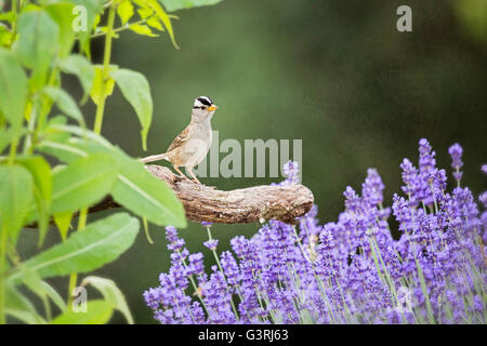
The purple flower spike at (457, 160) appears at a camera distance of 1.35 m.
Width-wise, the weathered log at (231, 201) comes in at 0.05 m.
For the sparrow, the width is 0.06 m.
